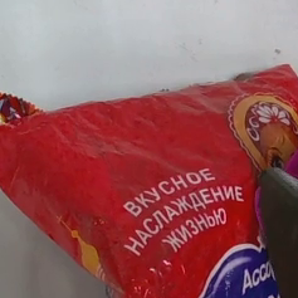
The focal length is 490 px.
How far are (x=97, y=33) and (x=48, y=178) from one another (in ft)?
0.48

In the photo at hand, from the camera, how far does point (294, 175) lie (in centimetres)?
22.1

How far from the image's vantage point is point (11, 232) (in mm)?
264

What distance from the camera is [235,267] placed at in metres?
0.21

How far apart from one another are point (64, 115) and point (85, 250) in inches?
2.69

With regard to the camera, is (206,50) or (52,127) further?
(206,50)

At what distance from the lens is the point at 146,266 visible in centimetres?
17.7

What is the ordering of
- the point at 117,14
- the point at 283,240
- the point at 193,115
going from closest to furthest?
the point at 283,240 → the point at 193,115 → the point at 117,14

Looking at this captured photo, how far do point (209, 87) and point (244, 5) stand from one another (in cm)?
10.6

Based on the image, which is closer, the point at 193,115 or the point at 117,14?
the point at 193,115

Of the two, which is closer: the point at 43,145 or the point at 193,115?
the point at 43,145

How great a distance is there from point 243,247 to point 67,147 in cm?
8.7

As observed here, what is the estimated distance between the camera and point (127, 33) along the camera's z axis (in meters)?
0.32

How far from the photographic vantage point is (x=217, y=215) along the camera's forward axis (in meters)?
0.20

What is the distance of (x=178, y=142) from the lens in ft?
0.75

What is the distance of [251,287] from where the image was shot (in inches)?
8.72

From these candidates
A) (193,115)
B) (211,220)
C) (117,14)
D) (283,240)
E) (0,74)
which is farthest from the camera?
(117,14)

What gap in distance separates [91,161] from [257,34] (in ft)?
0.64

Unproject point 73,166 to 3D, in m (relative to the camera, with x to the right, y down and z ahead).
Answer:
(-0.031, 0.007, 0.197)

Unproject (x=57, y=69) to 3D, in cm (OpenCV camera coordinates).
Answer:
(-5.7, -4.9, 29.9)

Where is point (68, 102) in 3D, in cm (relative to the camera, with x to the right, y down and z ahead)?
(-4.9, -2.8, 29.5)

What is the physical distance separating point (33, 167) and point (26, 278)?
8.6 centimetres

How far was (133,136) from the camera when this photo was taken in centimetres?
22.6
